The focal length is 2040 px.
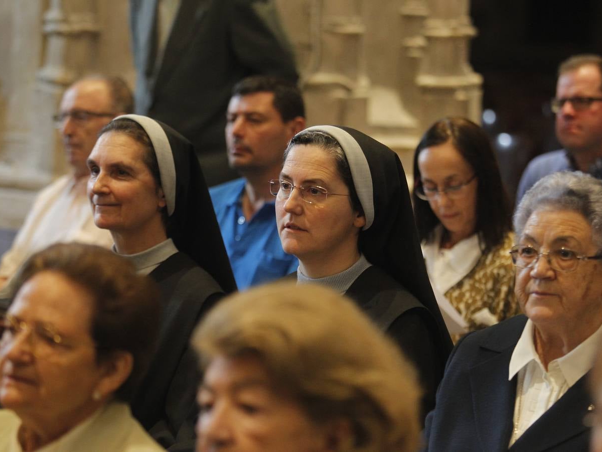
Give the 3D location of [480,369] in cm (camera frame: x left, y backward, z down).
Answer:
(-50, -567, 40)

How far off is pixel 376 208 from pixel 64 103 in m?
4.08

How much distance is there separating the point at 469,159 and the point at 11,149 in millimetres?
5911

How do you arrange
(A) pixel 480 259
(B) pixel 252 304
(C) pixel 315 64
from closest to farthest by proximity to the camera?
1. (B) pixel 252 304
2. (A) pixel 480 259
3. (C) pixel 315 64

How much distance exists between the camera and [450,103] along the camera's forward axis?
12176 mm

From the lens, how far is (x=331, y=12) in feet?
38.9

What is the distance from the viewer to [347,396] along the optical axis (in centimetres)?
339

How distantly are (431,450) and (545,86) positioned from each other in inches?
594

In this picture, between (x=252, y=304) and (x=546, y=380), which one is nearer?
(x=252, y=304)

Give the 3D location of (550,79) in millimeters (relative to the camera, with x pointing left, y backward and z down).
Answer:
(-2573, -21021, -1507)

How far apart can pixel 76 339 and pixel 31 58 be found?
9.00 m

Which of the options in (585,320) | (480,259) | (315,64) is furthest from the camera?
(315,64)

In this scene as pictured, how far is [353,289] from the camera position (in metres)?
6.26

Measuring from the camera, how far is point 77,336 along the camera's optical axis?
4.30m

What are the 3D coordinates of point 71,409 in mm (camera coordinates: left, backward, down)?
(491, -4365, 392)

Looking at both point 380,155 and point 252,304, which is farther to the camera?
point 380,155

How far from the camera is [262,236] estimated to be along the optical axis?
28.8 ft

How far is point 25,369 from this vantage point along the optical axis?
427 cm

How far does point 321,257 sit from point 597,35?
57.6ft

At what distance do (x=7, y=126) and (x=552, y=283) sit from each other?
832 cm

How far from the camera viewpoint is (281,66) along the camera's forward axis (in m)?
11.1

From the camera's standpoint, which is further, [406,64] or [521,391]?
[406,64]

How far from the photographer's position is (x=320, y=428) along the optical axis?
3443 millimetres
